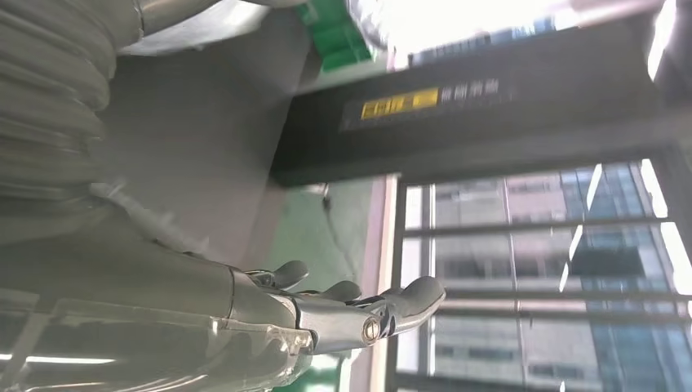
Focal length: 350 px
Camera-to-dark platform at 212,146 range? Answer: The dark platform at 212,146 lies at roughly 36.4 centimetres from the camera.
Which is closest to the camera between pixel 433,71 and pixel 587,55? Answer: Looking at pixel 433,71 and pixel 587,55, the camera sits closer to pixel 587,55.
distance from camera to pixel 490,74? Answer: Pixel 490,74 sits 38.5 centimetres from the camera.
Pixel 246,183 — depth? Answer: The depth of pixel 246,183 is 40.9 centimetres.
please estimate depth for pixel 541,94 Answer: The distance from the camera to pixel 541,94 comes out to 34.5 centimetres.
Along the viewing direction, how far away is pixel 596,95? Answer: Seen from the camera, pixel 596,95 lies at a depth of 32.0 centimetres.
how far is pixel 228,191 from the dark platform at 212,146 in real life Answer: The dark platform at 212,146 and pixel 228,191 sit about 5.1 centimetres from each other.
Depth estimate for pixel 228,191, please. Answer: The camera sees pixel 228,191 at a depth of 38.2 centimetres.
